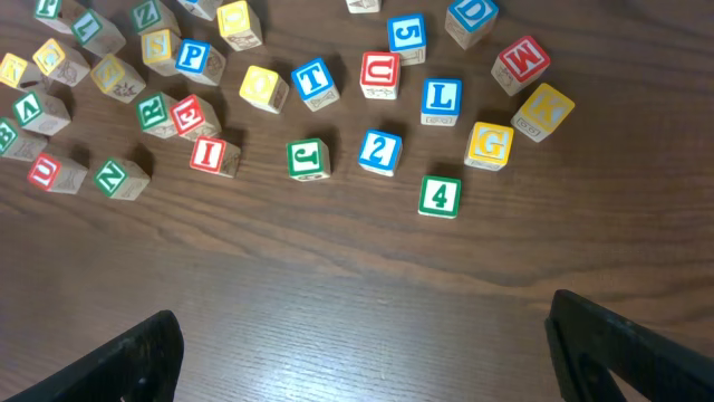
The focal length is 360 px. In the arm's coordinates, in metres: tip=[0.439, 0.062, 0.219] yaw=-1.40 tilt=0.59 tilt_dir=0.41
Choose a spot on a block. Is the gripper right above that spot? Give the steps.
Block: pixel (549, 106)
Going straight down, the gripper lands at: (395, 276)
Offset right in the image ≈ 0.121 m
Offset up in the image ≈ 0.132 m
Image right, in the arm's axes = (cos(yaw), sin(yaw)) = (cos(-1.40), sin(-1.40)) = (0.170, -0.985)
Image up, in the arm's axes = (-sin(yaw), cos(yaw)) = (0.985, 0.170)
Move = offset right × image right + offset up × image up = 0.121 × (0.170, -0.985) + 0.132 × (0.985, 0.170) = (0.151, -0.097) m
Target = tip + move = (0.439, 0.062) + (0.151, -0.097) = (0.590, -0.035) m
Length of the move = √(0.151² + (-0.097)²) = 0.179 m
Lined up (within 0.02 m)? 0.179 ≥ 0.02, so no
